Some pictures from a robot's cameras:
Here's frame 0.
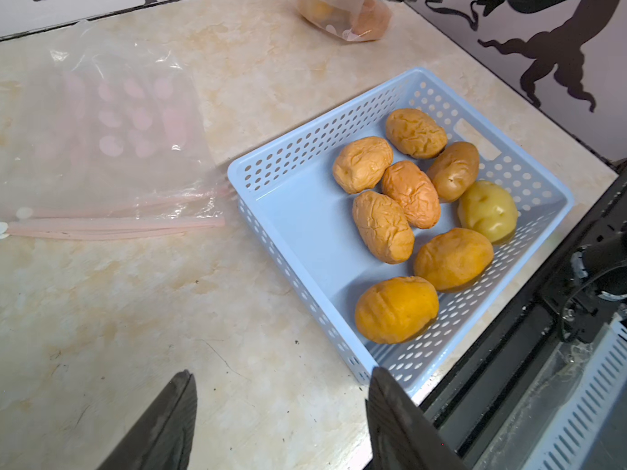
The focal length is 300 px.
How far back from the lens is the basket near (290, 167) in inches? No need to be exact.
around 15 inches

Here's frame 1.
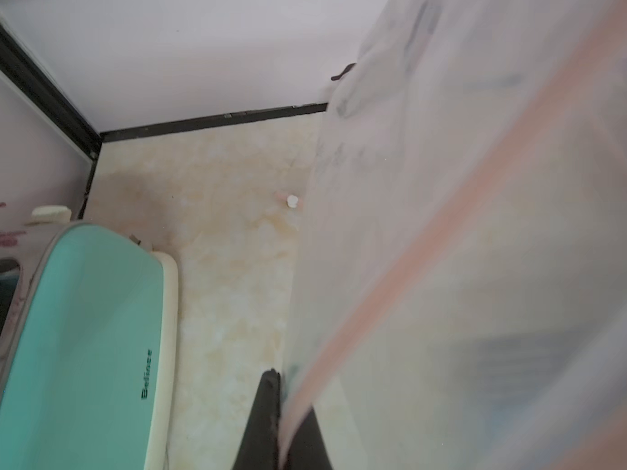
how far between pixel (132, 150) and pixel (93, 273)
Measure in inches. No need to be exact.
around 13 inches

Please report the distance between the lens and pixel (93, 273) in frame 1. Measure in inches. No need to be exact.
around 9 inches

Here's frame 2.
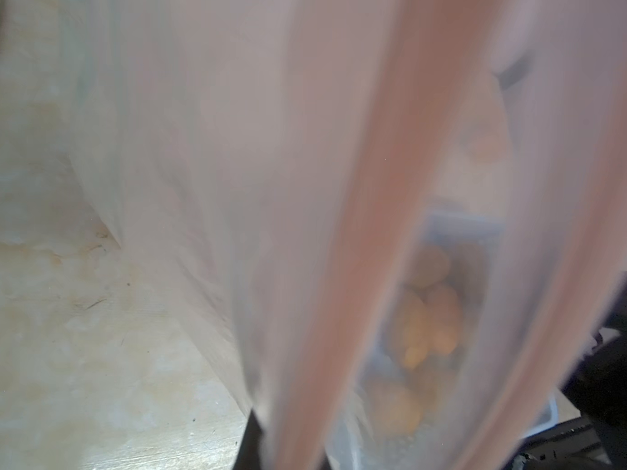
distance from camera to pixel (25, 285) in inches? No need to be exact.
around 9 inches

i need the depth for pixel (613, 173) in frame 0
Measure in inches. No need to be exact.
around 22 inches

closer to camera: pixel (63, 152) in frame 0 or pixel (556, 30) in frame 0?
pixel (63, 152) in frame 0

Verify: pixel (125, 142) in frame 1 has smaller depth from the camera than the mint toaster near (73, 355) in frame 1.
no

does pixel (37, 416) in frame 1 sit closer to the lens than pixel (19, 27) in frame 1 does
yes

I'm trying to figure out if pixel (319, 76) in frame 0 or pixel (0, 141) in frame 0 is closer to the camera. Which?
pixel (0, 141) in frame 0

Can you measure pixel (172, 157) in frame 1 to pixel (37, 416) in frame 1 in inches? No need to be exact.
around 15 inches

